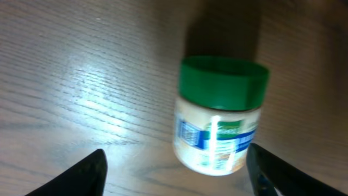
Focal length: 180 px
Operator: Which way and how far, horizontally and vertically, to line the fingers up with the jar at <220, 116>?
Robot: Shift it 1.2 inches right and 0.5 inches up.
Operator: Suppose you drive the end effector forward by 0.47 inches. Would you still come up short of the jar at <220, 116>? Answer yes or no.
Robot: Yes.
